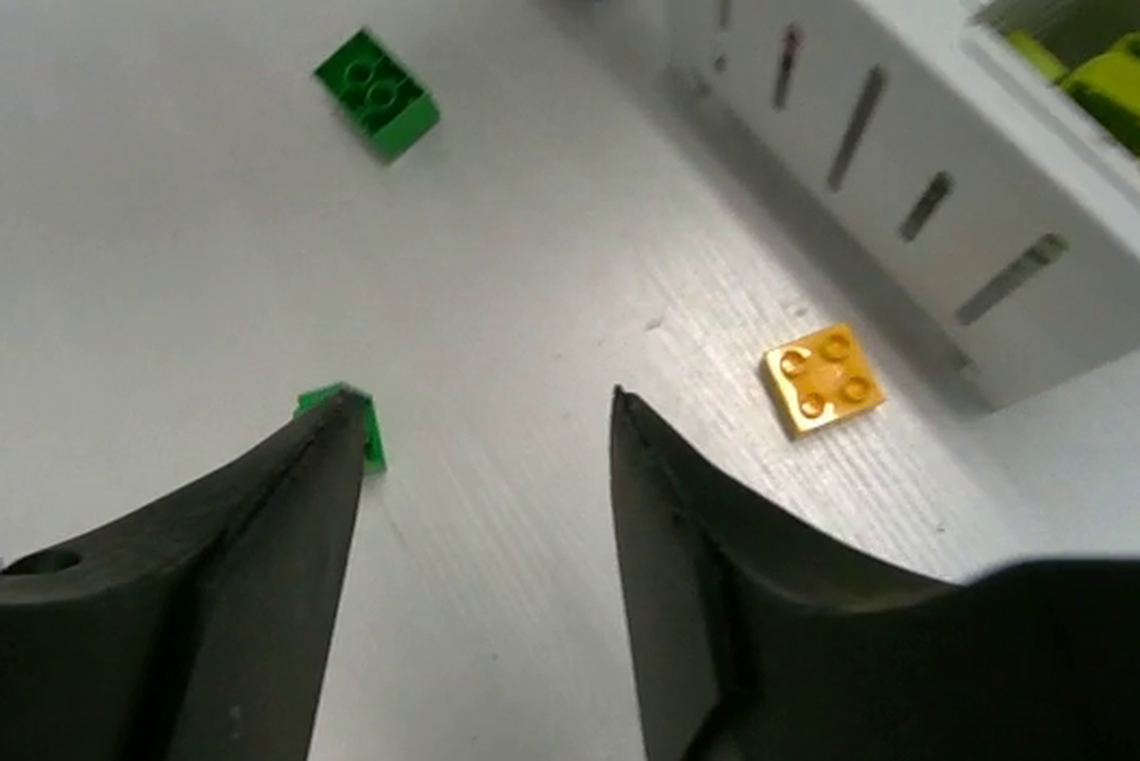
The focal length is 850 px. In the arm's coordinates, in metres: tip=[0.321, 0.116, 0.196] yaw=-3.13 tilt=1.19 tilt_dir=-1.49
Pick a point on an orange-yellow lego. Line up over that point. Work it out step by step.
Orange-yellow lego: pixel (820, 376)
Spot straight below the gripper: (585, 504)
Offset right in the image: about 0.086 m
Offset up in the image: about 0.042 m
Image right, in the arm's axes = (cos(yaw), sin(yaw)) = (cos(-3.13), sin(-3.13)) = (-1.000, -0.012)
Image up, in the arm's axes = (-sin(yaw), cos(yaw)) = (0.012, -1.000)
Move = offset right * image right + offset up * image up = 0.086 * (-1.000, -0.012) + 0.042 * (0.012, -1.000) = (-0.085, -0.043) m
Goal = tip + move = (0.321, 0.116) + (-0.085, -0.043) = (0.236, 0.073) m
Distance to move = sqrt((-0.085)^2 + (-0.043)^2) = 0.095 m
Lined up before moving (within 0.02 m)? 0.095 >= 0.02, so no
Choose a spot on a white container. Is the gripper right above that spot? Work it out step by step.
White container: pixel (1019, 224)
Spot straight below the gripper: (585, 504)
Offset right in the image: about 0.124 m
Offset up in the image: about 0.060 m
Image right, in the arm's axes = (cos(yaw), sin(yaw)) = (cos(-3.13), sin(-3.13)) = (-1.000, -0.012)
Image up, in the arm's axes = (-sin(yaw), cos(yaw)) = (0.012, -1.000)
Move = offset right * image right + offset up * image up = 0.124 * (-1.000, -0.012) + 0.060 * (0.012, -1.000) = (-0.123, -0.061) m
Goal = tip + move = (0.321, 0.116) + (-0.123, -0.061) = (0.198, 0.055) m
Distance to move = sqrt((-0.123)^2 + (-0.061)^2) = 0.137 m
Lined up (within 0.02 m)? 0.137 >= 0.02, so no
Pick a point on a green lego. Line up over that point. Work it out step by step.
Green lego: pixel (386, 105)
Spot straight below the gripper: (585, 504)
Offset right in the image: about -0.082 m
Offset up in the image: about 0.171 m
Image right, in the arm's axes = (cos(yaw), sin(yaw)) = (cos(-3.13), sin(-3.13)) = (-1.000, -0.012)
Image up, in the arm's axes = (-sin(yaw), cos(yaw)) = (0.012, -1.000)
Move = offset right * image right + offset up * image up = -0.082 * (-1.000, -0.012) + 0.171 * (0.012, -1.000) = (0.084, -0.170) m
Goal = tip + move = (0.321, 0.116) + (0.084, -0.170) = (0.405, -0.054) m
Distance to move = sqrt(0.084^2 + (-0.170)^2) = 0.190 m
Lined up before moving (within 0.02 m)? 0.190 >= 0.02, so no
